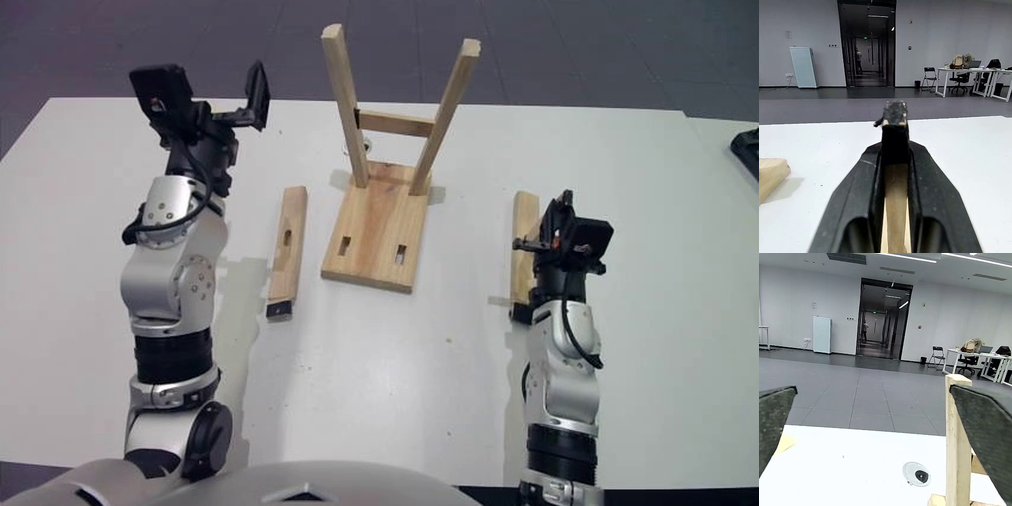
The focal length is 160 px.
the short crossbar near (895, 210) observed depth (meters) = 0.08
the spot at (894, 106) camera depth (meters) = 0.08
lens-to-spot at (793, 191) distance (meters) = 0.23
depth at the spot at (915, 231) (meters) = 0.05
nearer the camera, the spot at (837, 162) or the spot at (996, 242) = spot at (996, 242)
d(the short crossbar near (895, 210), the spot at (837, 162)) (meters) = 0.23
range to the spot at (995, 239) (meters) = 0.15
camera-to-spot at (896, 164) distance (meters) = 0.08
